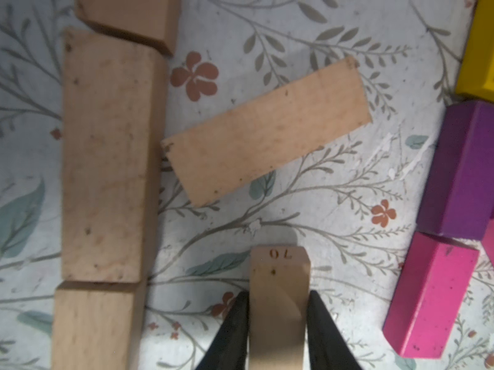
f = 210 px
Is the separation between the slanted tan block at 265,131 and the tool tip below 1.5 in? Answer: no
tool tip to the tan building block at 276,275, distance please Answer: approximately 2.3 cm
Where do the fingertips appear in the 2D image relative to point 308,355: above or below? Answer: above
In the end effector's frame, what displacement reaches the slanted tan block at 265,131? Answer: left by 0.4 cm, up by 7.0 cm, forward by 1.2 cm
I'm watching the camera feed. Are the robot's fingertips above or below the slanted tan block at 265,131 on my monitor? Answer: below
